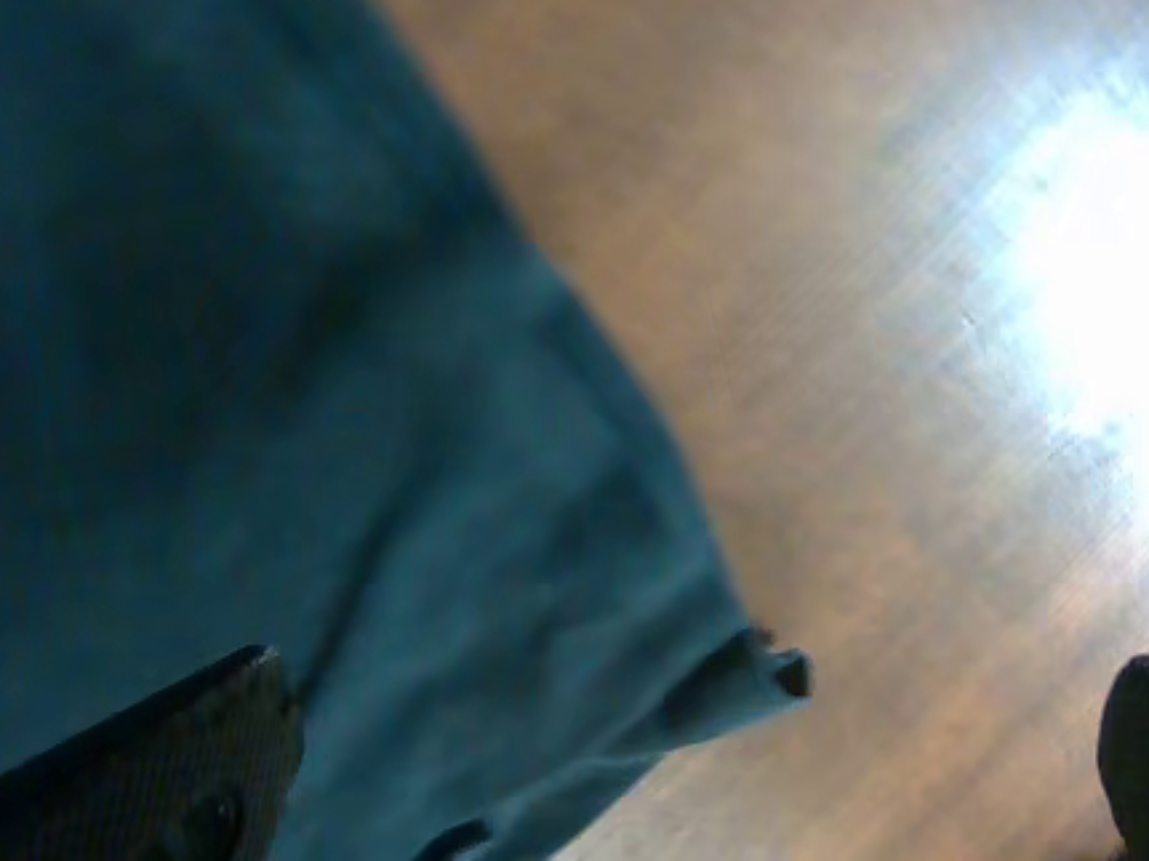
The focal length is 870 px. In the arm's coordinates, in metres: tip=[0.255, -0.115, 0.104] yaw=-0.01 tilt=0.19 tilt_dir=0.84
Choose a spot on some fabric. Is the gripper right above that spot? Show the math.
Fabric: at (254, 419)
Going straight down, the gripper lands at: (641, 388)
Error right in the picture ~ -0.088 m
Error up in the picture ~ -0.005 m
Picture right, in the arm's axes = (cos(yaw), sin(yaw)) = (cos(-0.01), sin(-0.01)) = (1.000, -0.010)
Picture up, in the arm's axes = (-sin(yaw), cos(yaw)) = (0.010, 1.000)
Move = error right * picture right + error up * picture up = -0.088 * (1.000, -0.010) + (-0.005) * (0.010, 1.000) = (-0.088, -0.004) m
Goal = tip + move = (0.255, -0.115) + (-0.088, -0.004) = (0.167, -0.119) m
Length of the move = sqrt((-0.088)**2 + (-0.004)**2) = 0.088 m
Lined up (within 0.02 m)? 0.088 >= 0.02, so no
